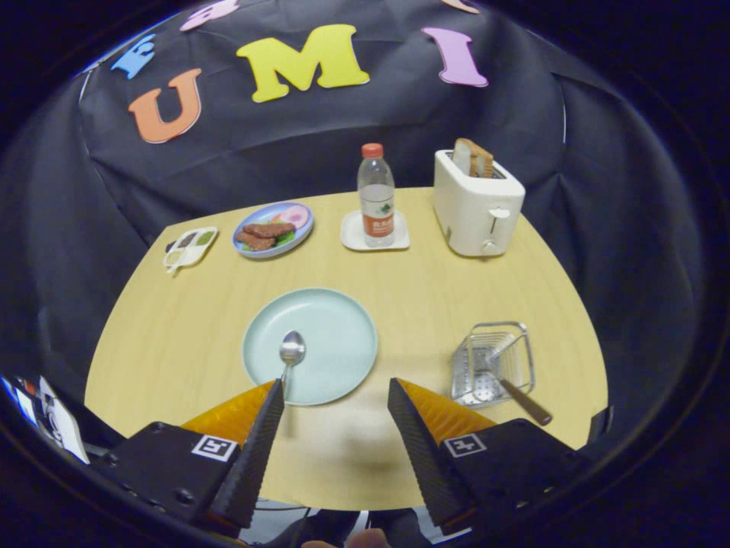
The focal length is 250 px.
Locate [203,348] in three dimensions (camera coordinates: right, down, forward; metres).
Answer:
(-0.270, 0.145, 0.331)

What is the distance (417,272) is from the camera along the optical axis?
0.43 m

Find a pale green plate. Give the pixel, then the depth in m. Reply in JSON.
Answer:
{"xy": [337, 327], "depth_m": 0.349}

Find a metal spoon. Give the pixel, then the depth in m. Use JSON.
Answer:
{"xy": [290, 352], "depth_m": 0.316}

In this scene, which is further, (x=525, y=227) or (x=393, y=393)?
(x=525, y=227)

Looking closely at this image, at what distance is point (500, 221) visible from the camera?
0.35 m

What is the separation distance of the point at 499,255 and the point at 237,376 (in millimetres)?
531

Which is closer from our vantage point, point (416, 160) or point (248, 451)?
point (248, 451)

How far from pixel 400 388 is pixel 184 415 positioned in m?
0.36

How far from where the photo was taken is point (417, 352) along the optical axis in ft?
1.04

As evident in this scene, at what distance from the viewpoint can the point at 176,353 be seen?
1.047 feet

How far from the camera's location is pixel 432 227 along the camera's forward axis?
51.8cm

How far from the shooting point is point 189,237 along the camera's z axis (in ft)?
1.83

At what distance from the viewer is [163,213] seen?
0.69 metres

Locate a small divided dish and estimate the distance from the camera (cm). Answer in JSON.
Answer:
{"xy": [189, 247], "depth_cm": 52.2}

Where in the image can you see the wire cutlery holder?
[493, 363]

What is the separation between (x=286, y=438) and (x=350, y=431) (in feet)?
0.28

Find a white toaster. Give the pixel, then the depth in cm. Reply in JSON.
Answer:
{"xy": [477, 205], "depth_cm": 34.2}

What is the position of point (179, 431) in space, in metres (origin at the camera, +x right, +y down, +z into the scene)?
(-0.069, 0.071, 0.053)

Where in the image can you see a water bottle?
(376,195)

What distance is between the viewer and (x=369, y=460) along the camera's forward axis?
0.675ft

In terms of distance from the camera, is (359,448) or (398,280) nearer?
(359,448)

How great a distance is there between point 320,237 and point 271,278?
15.2 centimetres
